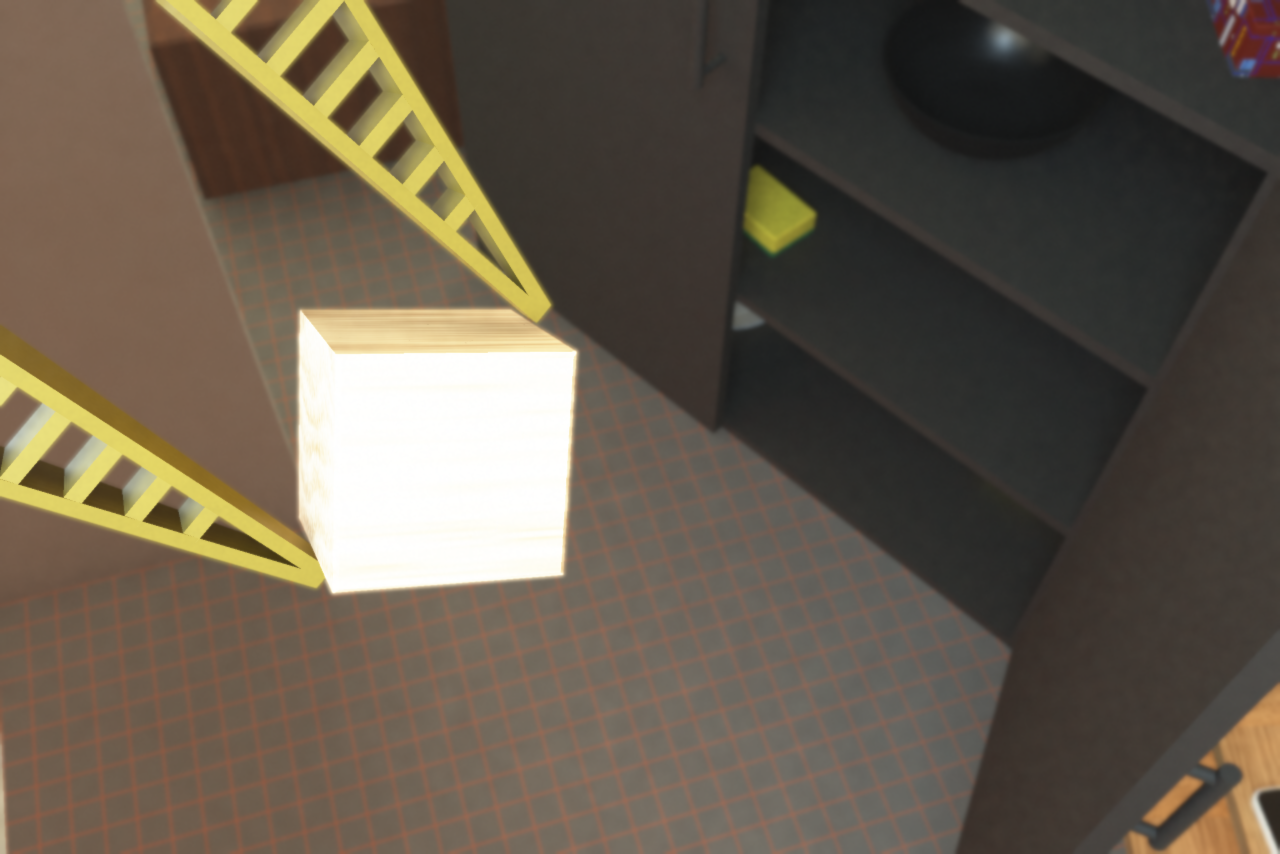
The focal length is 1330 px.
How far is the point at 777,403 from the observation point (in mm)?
1480

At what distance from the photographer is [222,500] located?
0.196 meters

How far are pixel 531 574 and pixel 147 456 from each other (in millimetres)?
59

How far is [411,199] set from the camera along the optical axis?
7.66 inches

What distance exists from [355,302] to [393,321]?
4.588ft

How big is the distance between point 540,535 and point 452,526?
0.014m

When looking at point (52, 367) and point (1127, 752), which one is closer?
point (52, 367)

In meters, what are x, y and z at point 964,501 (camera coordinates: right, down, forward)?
(0.343, 0.079, 1.411)

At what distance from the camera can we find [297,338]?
1.541m

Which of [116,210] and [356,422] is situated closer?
[356,422]

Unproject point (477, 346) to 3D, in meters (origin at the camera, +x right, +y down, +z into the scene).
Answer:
(-0.024, -0.012, 0.197)

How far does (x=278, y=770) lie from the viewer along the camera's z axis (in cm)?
125.1

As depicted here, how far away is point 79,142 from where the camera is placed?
92.9 cm

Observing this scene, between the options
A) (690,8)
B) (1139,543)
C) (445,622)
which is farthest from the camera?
(445,622)

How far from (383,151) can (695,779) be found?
0.886 meters

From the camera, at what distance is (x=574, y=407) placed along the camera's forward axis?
1490 mm

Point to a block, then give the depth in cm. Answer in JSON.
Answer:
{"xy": [433, 446], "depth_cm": 19.4}

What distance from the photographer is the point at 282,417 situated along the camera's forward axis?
1.478 metres
